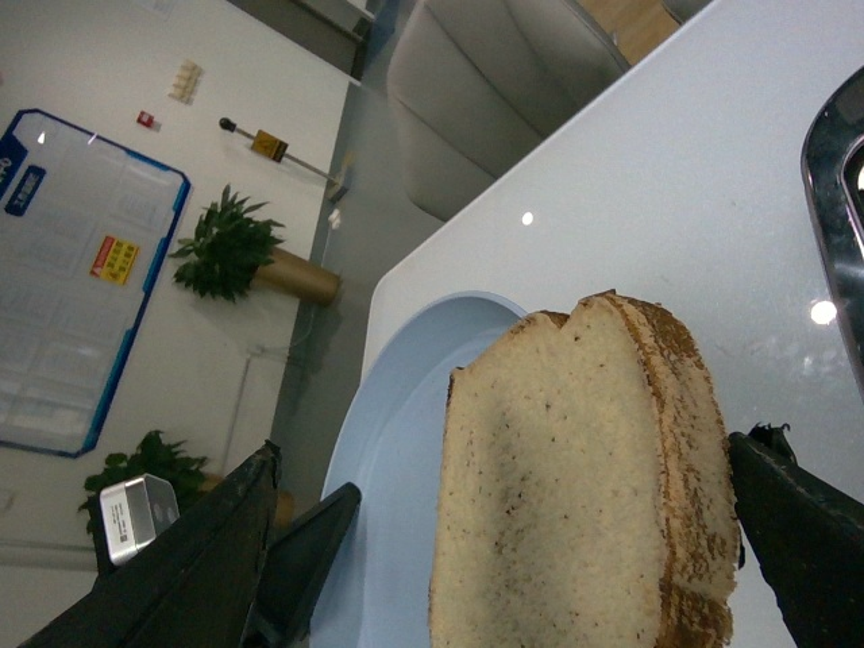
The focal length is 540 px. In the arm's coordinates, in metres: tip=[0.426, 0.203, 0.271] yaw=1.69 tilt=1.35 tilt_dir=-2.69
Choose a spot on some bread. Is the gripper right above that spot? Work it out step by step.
Bread: pixel (579, 486)
Spot straight below the gripper: (575, 482)
Error right in the picture ≈ 0.000 m
Error up in the picture ≈ -0.001 m
Picture right, in the arm's axes = (cos(yaw), sin(yaw)) = (cos(1.69), sin(1.69)) = (-0.119, 0.993)
Picture up, in the arm's axes = (-sin(yaw), cos(yaw)) = (-0.993, -0.119)
Move = error right · picture right + error up · picture up = 0.000 · (-0.119, 0.993) + (-0.001) · (-0.993, -0.119) = (0.001, 0.000) m
Goal = tip + move = (0.426, 0.203) + (0.001, 0.000) = (0.427, 0.203) m
Length of the move = √(0.001² + 0.000²) = 0.001 m
Lined up (within 0.02 m)? 0.001 < 0.02, so yes
